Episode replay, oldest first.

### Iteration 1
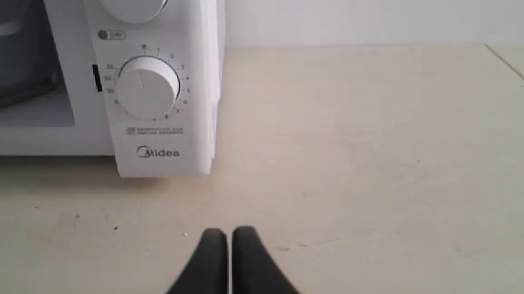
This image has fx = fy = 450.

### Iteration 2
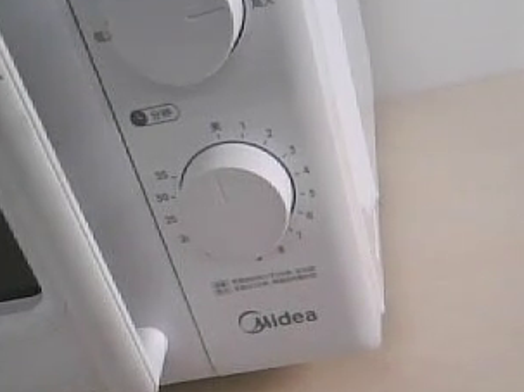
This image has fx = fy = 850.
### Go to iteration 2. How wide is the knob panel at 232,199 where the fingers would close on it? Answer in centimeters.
4 cm

